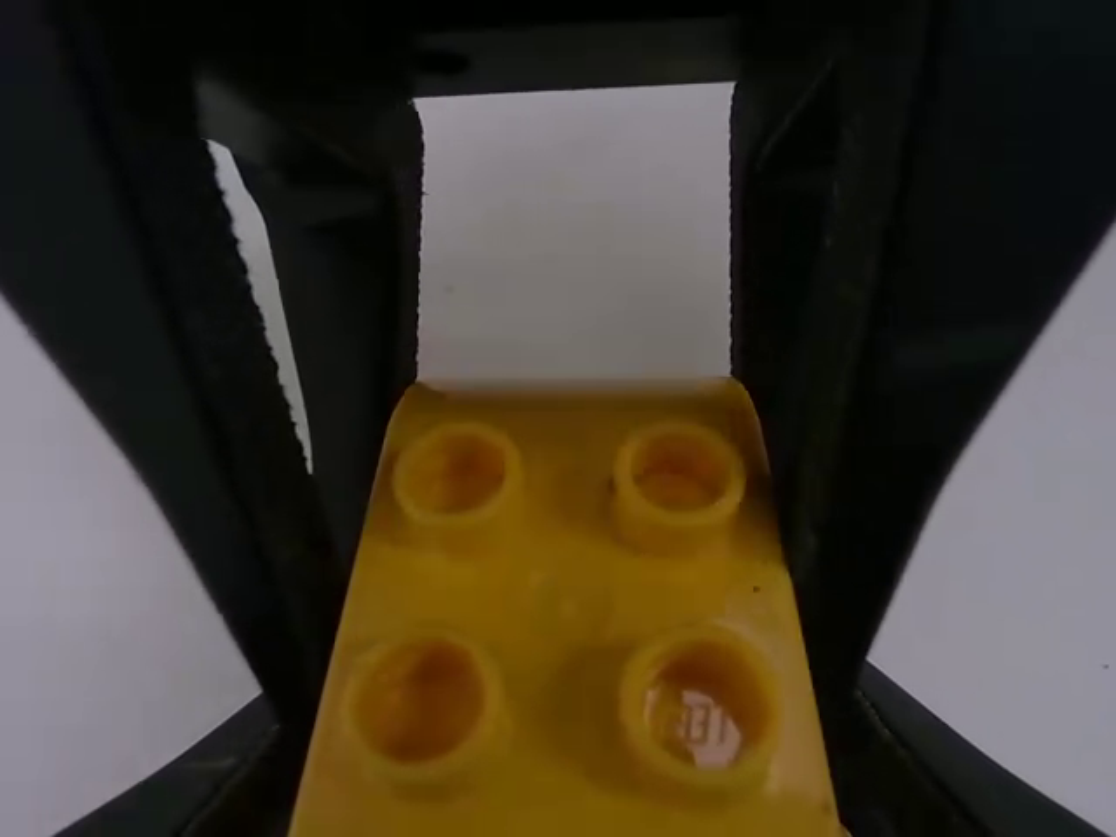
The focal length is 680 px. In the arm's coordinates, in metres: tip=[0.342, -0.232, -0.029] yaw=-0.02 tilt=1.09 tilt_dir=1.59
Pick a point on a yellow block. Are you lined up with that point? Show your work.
Yellow block: pixel (562, 585)
Where the gripper would land if it went straight down: (576, 672)
Offset right in the picture ≈ 0.002 m
Offset up in the picture ≈ -0.004 m
Picture right, in the arm's axes = (cos(yaw), sin(yaw)) = (cos(-0.02), sin(-0.02)) = (1.000, -0.020)
Picture up, in the arm's axes = (-sin(yaw), cos(yaw)) = (0.020, 1.000)
Move = offset right · picture right + offset up · picture up = 0.002 · (1.000, -0.020) + (-0.004) · (0.020, 1.000) = (0.002, -0.004) m
New position = tip + move = (0.342, -0.232) + (0.002, -0.004) = (0.344, -0.236) m
Length of the move = √(0.002² + (-0.004)²) = 0.004 m
Lined up (within 0.02 m)? 0.004 < 0.02, so yes
